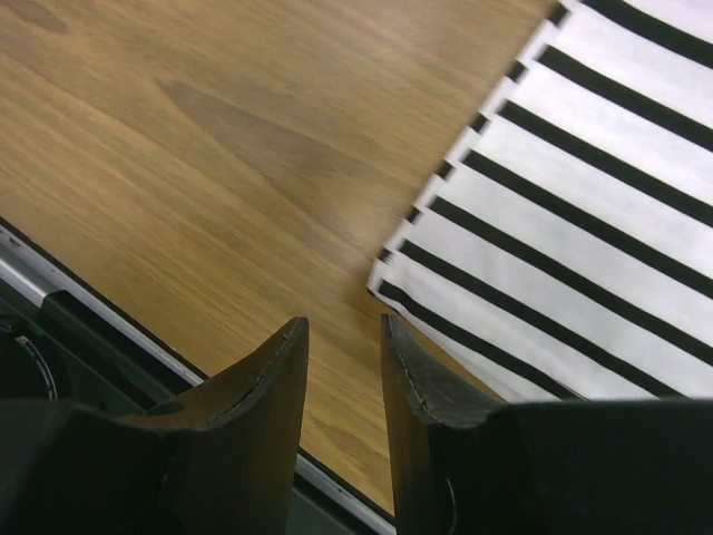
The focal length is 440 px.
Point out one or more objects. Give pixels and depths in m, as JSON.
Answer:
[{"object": "metal rail", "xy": [22, 274], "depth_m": 0.227}]

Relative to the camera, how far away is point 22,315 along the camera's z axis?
226 mm

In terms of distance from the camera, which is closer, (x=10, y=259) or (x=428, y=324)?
(x=428, y=324)

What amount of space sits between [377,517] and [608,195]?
0.168 meters

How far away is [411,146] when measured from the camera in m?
0.158

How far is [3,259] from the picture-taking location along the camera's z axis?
0.747 ft

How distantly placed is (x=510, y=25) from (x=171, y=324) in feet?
0.614

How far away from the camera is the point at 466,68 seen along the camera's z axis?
147mm

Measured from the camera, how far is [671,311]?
5.75 inches

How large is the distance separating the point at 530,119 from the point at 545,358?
0.085 meters

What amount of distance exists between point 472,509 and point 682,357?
14.5cm

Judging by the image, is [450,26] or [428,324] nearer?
[450,26]

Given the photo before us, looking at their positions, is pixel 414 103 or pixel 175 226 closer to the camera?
pixel 414 103

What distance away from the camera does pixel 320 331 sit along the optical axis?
187 millimetres

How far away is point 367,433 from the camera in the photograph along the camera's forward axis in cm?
19.1

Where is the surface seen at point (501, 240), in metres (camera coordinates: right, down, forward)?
(0.051, -0.011, 0.157)

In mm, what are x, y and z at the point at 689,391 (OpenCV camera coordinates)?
(114, 42, 150)

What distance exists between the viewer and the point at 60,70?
0.194 metres
